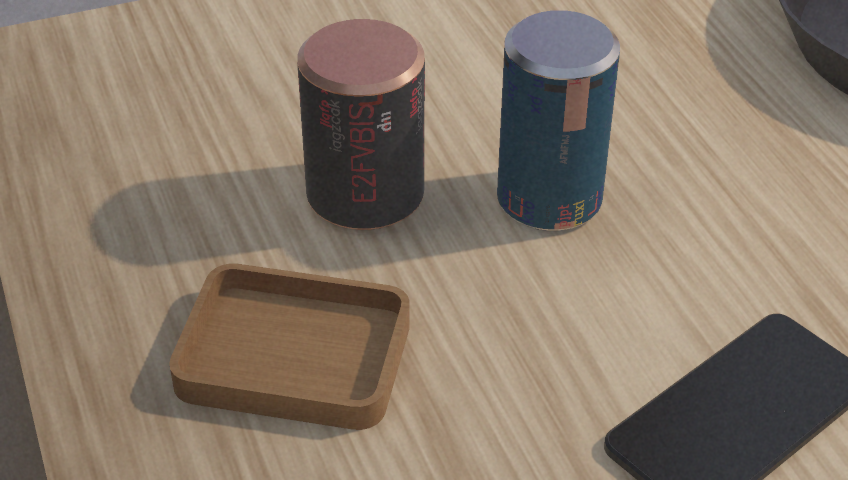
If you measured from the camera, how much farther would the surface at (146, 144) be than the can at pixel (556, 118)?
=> 5 in
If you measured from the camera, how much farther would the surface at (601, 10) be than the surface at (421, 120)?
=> 8 in
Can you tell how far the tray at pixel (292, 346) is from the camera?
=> 32 in
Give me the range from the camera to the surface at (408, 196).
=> 34 in
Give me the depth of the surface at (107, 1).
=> 50 in
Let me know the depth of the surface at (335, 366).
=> 31 in
